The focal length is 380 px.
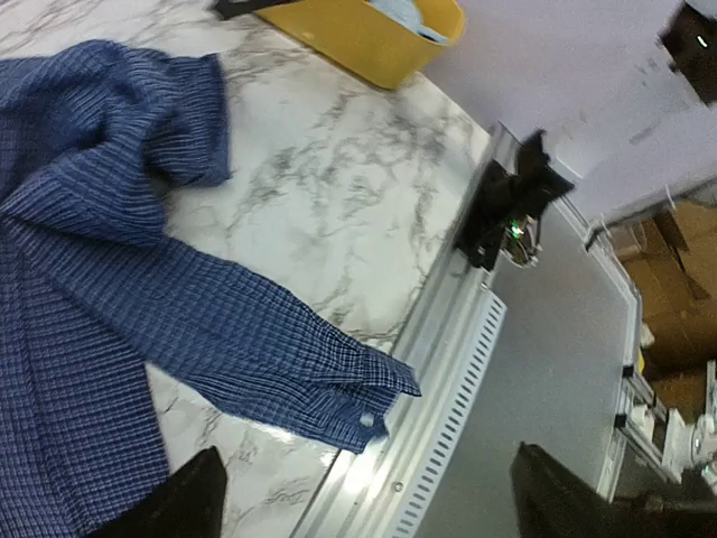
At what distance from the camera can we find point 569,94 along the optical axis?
0.526m

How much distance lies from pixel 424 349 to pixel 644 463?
0.647 meters

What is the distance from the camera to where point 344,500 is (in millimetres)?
320

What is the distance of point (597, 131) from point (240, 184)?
378 mm

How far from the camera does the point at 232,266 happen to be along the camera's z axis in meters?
0.325

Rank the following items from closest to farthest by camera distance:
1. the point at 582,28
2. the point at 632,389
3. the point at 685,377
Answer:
the point at 582,28
the point at 632,389
the point at 685,377

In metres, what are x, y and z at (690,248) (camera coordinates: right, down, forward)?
(1.464, -0.128, 1.265)

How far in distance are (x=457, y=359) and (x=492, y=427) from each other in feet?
0.336

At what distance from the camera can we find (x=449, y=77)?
23.30 inches

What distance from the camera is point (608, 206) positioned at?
0.624m

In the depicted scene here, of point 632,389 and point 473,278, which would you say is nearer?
point 473,278

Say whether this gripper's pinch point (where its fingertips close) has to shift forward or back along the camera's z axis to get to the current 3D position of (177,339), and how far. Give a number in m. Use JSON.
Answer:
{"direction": "forward", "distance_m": 0.196}

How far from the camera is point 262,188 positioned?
1.214 ft

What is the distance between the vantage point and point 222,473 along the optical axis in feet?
0.305

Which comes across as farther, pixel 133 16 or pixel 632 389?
pixel 632 389

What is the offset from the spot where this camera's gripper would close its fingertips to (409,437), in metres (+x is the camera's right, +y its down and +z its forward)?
(0.045, 0.116, 0.278)

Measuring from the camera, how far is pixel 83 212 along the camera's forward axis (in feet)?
0.755

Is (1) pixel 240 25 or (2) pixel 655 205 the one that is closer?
(1) pixel 240 25

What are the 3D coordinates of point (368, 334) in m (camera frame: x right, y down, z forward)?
(0.002, 0.059, 0.381)

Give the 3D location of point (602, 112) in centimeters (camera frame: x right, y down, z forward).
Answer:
(24.3, -16.8, 31.1)

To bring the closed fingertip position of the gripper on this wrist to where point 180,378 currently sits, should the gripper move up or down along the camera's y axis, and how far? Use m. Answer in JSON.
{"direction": "down", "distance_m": 0.032}

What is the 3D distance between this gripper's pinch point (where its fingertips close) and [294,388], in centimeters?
23.8

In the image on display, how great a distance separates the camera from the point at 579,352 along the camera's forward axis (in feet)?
1.818

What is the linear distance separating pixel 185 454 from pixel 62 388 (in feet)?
0.388

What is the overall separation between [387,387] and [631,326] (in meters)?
0.637

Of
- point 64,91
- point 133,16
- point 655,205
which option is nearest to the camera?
point 64,91

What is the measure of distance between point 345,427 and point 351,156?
30.1 centimetres
